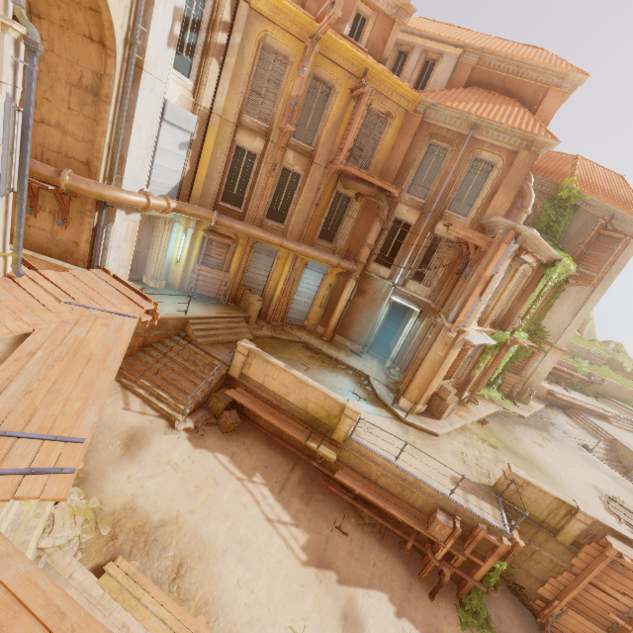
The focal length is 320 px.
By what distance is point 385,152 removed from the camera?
51.7ft

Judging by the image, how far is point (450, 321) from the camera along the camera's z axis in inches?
534

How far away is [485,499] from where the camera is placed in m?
10.4

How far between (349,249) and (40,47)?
13708mm

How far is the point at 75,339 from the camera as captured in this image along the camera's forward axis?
5914 millimetres

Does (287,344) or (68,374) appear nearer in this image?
(68,374)

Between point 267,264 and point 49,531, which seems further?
point 267,264

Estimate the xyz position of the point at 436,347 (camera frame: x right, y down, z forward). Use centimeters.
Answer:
(524, 136, 1380)

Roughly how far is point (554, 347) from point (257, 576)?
21.7 m

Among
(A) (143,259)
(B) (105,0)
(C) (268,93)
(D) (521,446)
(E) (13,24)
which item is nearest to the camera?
(E) (13,24)

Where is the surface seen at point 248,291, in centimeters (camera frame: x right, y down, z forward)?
(-354, -132, 1652)

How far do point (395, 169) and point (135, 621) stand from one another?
60.0 ft

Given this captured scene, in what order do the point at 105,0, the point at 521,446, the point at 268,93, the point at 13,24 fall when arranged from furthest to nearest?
the point at 521,446
the point at 268,93
the point at 105,0
the point at 13,24

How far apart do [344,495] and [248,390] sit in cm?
527

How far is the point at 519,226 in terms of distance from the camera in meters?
11.7

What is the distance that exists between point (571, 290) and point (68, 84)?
26.2 meters

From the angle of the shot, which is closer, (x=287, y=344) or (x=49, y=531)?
(x=49, y=531)

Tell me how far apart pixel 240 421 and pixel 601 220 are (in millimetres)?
21369

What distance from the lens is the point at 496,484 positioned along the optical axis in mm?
12156

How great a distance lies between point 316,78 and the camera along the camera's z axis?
13.9 metres

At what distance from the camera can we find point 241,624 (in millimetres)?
7809

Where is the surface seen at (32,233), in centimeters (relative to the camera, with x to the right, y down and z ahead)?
(-999, -290, 1112)

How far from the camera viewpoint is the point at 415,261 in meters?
16.8
